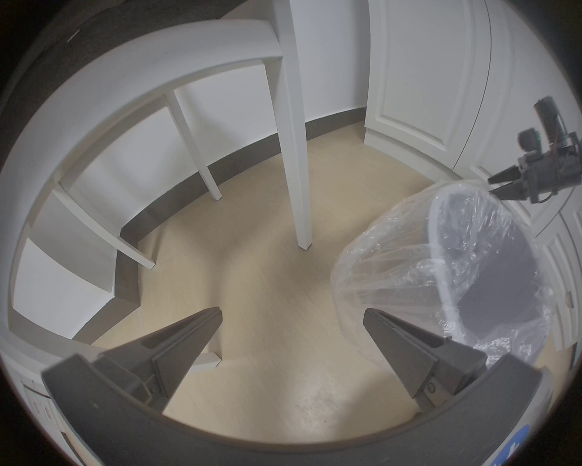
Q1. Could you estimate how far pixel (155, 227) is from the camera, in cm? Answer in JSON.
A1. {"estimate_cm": 50.1}

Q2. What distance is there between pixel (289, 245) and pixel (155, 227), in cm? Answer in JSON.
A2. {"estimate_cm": 54.6}

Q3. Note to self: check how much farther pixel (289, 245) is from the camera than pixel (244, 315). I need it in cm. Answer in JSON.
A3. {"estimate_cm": 8.5}

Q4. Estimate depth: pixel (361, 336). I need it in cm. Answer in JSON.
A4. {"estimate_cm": 25.1}

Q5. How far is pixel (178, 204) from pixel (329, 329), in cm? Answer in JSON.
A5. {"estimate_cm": 63.7}

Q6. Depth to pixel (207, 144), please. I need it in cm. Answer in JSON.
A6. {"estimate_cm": 46.3}

